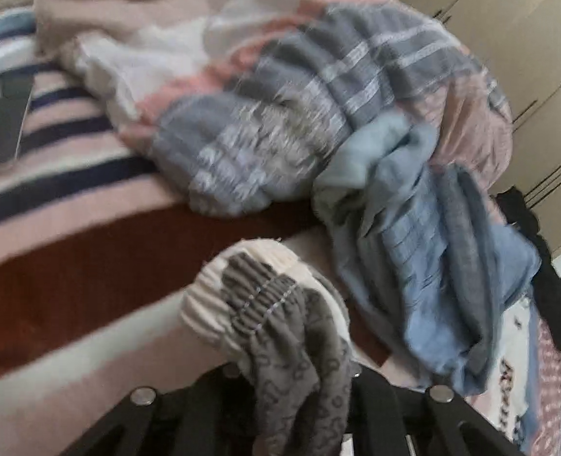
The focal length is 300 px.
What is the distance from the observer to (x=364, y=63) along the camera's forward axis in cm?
29.2

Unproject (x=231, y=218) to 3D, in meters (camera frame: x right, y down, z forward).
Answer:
(-0.044, -0.009, 0.267)

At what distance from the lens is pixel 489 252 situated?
253mm

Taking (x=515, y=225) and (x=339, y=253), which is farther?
(x=515, y=225)

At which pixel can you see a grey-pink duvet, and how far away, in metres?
(302, 111), 0.258 metres

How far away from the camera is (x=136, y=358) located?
0.161 meters

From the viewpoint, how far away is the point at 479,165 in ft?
1.979

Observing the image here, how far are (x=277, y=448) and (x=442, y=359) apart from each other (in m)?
0.247

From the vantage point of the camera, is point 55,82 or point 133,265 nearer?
point 133,265

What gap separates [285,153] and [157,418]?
0.227m

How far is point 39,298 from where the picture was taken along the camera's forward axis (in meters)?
0.144

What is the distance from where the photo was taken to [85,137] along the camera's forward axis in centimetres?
23.2

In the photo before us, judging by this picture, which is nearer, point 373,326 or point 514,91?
point 373,326

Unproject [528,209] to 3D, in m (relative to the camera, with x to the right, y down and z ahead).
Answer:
(0.974, -0.077, 0.874)

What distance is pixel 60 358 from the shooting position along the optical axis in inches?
5.22

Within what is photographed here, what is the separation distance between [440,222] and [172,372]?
0.292 m

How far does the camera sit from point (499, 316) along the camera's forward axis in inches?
9.39

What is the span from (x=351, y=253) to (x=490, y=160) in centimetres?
62.0
